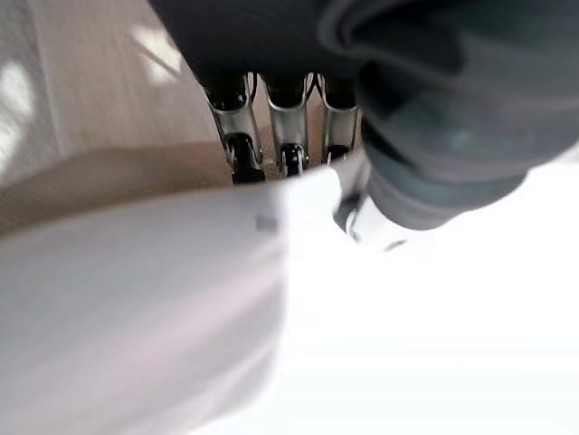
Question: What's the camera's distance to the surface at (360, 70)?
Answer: 74 mm.

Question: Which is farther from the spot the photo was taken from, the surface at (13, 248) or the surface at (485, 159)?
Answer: The surface at (13, 248).

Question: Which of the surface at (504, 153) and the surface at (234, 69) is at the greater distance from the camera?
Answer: The surface at (234, 69).

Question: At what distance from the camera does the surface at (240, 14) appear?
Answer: 67 mm.

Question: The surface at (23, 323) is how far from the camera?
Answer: 128 mm.

